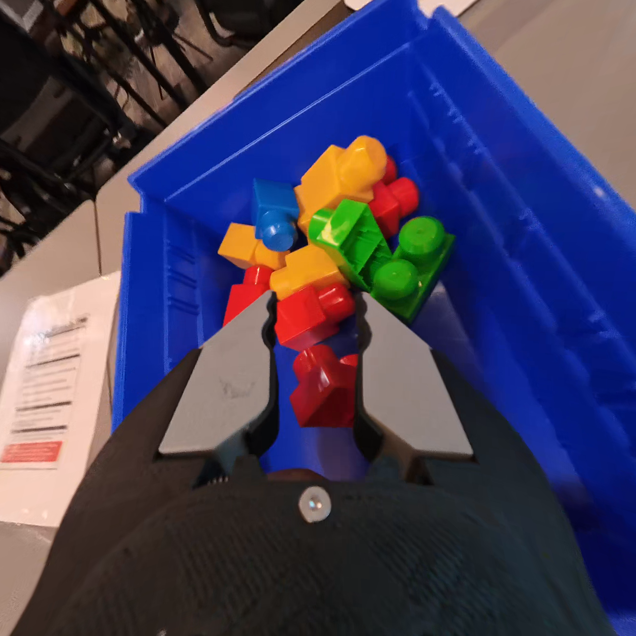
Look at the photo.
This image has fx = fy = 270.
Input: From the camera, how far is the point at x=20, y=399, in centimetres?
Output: about 35.4 centimetres
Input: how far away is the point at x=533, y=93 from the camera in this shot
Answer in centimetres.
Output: about 20.2 centimetres
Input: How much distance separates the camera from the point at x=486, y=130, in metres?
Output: about 0.117 metres
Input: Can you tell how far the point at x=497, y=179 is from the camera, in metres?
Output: about 0.121 metres
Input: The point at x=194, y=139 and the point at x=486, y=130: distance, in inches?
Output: about 6.9 inches
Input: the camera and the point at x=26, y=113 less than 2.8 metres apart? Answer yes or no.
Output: yes
